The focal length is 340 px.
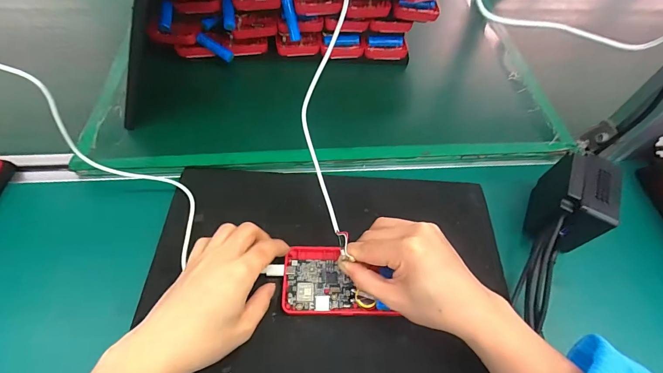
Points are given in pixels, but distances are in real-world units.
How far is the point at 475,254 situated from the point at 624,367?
0.459 ft

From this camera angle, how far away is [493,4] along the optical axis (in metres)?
0.70

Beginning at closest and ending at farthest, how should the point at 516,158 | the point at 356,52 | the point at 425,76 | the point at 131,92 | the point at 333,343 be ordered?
the point at 333,343 < the point at 131,92 < the point at 516,158 < the point at 356,52 < the point at 425,76

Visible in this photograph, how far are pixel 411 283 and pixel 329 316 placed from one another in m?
0.10

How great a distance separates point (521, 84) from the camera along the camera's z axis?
49.1cm

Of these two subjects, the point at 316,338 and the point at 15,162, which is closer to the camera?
the point at 316,338

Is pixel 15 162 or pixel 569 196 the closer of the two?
pixel 569 196

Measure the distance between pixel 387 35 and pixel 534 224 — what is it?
12.43 inches

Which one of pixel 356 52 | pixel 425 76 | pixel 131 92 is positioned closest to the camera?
pixel 131 92

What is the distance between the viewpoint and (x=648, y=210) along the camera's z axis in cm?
40.9

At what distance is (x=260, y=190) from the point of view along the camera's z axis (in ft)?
1.25

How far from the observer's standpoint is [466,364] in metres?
0.29

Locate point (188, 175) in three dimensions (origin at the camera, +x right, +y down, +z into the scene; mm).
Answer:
(-162, -12, 381)

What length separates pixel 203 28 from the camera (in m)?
0.46

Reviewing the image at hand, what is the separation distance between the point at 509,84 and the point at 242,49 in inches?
15.38

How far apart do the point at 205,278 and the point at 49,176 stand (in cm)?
32.9

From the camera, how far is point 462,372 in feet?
0.94

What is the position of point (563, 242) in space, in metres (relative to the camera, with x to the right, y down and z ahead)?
(0.243, 0.059, 0.353)

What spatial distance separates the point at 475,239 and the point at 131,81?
1.302 ft

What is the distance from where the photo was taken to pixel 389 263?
0.833ft

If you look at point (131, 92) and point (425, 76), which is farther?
point (425, 76)

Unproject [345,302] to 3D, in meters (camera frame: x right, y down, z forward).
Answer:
(0.013, 0.106, 0.307)

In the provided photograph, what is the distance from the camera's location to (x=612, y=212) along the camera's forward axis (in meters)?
0.31
